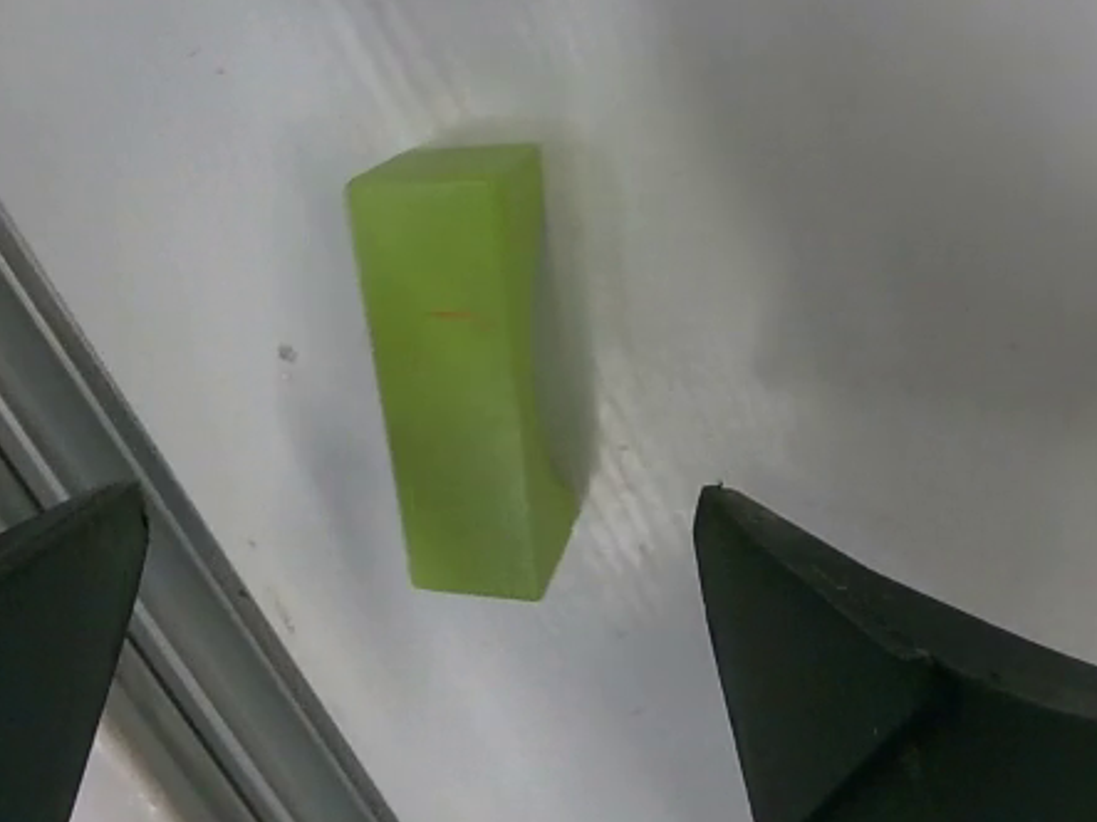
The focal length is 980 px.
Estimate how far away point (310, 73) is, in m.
0.168
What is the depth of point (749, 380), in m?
0.164
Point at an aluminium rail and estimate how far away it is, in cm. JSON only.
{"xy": [11, 392], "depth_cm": 23.7}
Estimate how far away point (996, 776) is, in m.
0.067
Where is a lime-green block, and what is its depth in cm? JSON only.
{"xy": [464, 370], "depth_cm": 15.4}
